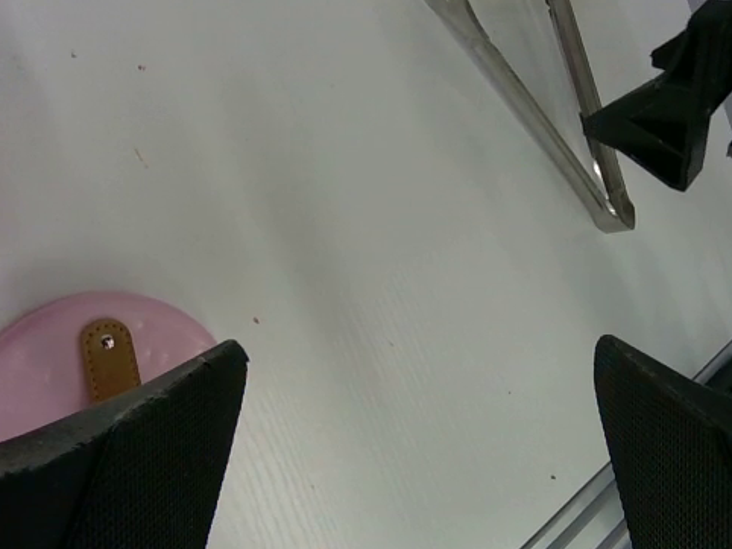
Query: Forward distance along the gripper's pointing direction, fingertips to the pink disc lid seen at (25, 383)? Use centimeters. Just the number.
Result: 3.3
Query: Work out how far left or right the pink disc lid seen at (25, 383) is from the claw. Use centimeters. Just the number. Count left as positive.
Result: 15.2
